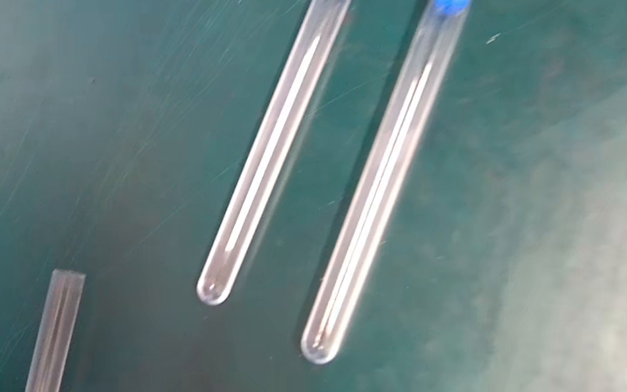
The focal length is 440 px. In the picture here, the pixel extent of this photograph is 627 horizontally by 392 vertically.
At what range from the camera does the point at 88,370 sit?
0.193 m

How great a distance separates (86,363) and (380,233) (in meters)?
0.142

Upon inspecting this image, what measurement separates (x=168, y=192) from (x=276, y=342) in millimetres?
78

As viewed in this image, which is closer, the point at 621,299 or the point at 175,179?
the point at 621,299

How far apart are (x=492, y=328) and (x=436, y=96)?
8.3 centimetres

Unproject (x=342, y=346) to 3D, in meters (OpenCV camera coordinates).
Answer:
(0.009, 0.054, 0.179)

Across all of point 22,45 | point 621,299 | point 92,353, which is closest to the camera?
point 621,299

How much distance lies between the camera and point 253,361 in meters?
0.183

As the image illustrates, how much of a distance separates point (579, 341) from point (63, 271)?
212 millimetres

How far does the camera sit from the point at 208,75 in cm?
20.4

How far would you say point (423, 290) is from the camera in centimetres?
17.8

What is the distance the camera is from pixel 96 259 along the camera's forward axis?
19.9 centimetres

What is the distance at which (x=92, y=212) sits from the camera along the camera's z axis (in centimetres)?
20.3

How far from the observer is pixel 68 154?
0.210 metres

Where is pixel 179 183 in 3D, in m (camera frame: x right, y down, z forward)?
(-0.064, -0.005, 0.199)

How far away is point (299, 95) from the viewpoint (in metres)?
0.195

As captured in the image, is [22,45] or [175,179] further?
[22,45]

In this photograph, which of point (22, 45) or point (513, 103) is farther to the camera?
point (22, 45)

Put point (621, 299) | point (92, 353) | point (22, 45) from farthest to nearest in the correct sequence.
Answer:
1. point (22, 45)
2. point (92, 353)
3. point (621, 299)

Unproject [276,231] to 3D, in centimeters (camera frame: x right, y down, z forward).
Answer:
(-1.8, 1.4, 18.9)

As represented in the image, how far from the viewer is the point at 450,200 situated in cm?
18.1

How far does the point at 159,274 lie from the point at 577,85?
0.180m

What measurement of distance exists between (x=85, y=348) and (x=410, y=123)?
0.560 feet
